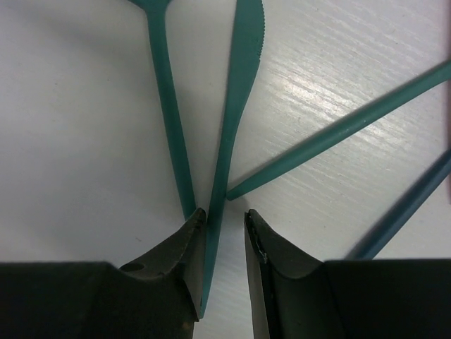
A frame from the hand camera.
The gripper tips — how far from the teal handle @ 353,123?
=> 8.0cm away.
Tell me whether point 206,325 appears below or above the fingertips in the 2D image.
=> In the 2D image, point 206,325 is below the fingertips.
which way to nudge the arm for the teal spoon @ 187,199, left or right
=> Left!
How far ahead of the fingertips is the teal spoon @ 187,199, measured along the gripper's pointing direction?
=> Something like 0.8cm.
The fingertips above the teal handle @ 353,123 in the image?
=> No.
